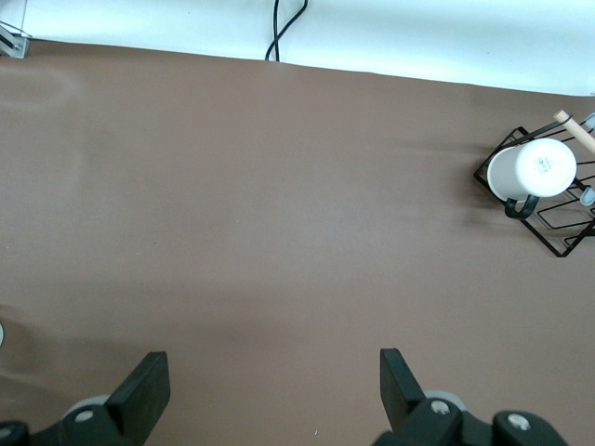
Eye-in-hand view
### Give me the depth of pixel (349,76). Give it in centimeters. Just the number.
66.9

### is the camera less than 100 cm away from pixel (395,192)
Yes.

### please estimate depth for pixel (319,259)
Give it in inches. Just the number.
25.4

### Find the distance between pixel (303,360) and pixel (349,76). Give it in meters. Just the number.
0.524

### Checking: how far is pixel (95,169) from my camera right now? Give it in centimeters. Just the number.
64.0

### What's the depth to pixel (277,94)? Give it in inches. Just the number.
26.1

